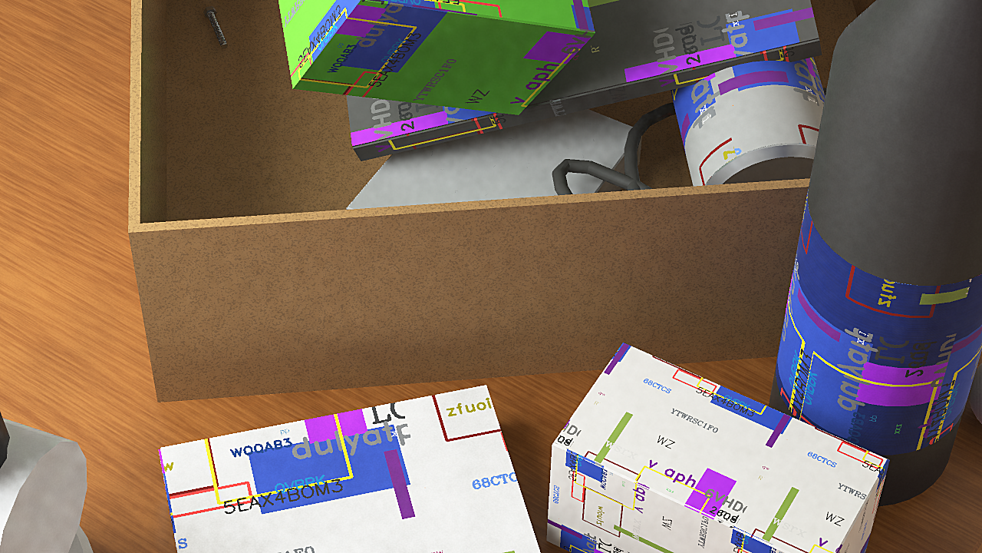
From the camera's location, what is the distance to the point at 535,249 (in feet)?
3.09

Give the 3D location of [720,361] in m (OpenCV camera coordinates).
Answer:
(0.112, 0.041, 1.018)

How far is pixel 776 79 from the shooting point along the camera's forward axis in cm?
100.9

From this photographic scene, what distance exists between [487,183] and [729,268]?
14.9 centimetres

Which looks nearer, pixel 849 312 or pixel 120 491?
pixel 849 312

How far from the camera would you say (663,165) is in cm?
110.2

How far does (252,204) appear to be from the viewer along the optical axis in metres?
1.08

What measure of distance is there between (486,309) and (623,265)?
6.8 cm

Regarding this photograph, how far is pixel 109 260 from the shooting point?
105.6 cm

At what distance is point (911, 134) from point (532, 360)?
10.72 inches

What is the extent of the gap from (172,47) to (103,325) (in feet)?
0.66

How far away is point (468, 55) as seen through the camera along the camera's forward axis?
0.97 m

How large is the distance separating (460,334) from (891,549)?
222 mm

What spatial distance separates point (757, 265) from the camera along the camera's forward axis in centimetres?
96.7

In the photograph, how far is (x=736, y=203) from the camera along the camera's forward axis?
3.063ft

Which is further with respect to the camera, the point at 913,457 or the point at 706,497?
the point at 913,457

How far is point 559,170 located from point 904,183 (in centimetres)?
26.2

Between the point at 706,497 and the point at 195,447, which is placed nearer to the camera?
the point at 706,497

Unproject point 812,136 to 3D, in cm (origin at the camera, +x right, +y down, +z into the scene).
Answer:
(15.3, -6.7, 99.1)

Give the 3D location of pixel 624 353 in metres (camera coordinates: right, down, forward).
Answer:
(0.059, 0.034, 0.924)

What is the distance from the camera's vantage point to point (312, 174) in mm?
1094
